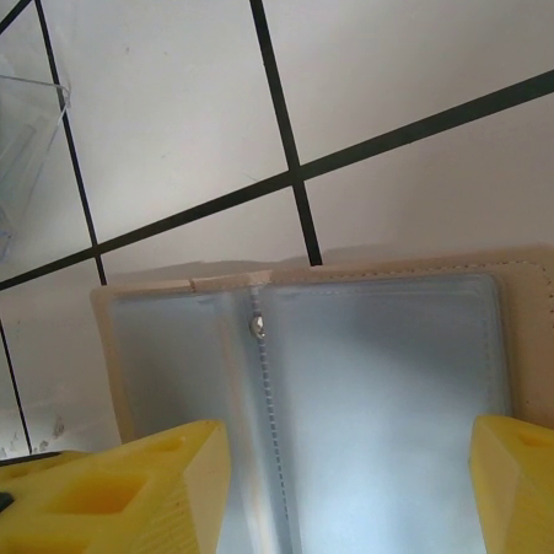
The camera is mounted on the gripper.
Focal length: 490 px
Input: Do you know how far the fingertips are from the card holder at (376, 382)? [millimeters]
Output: 21
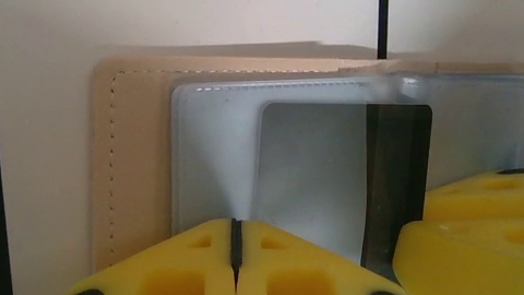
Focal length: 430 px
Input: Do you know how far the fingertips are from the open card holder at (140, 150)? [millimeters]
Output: 29
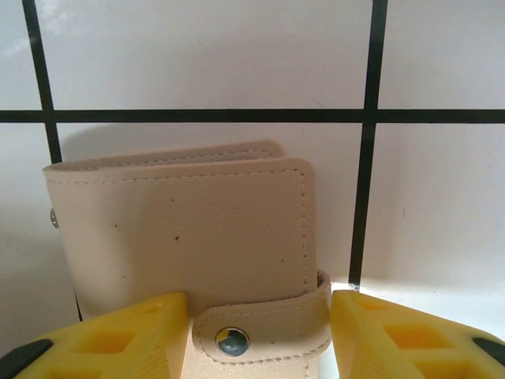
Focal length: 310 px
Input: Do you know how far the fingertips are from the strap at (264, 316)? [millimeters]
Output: 8
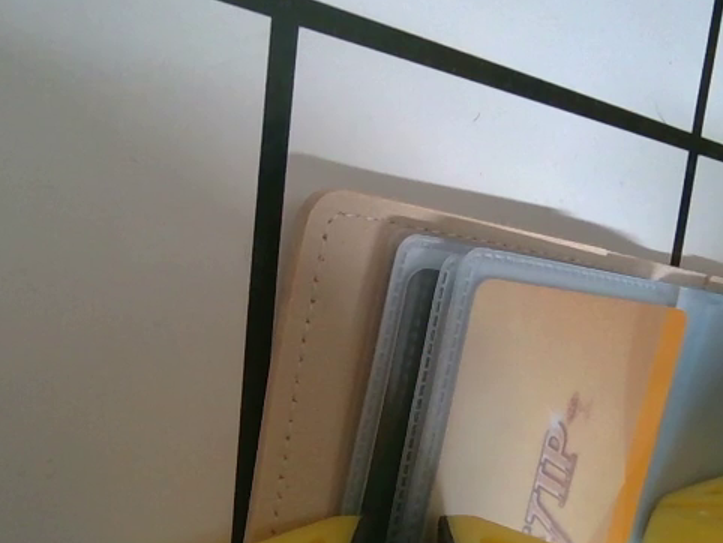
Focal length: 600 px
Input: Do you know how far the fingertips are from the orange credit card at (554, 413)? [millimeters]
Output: 36
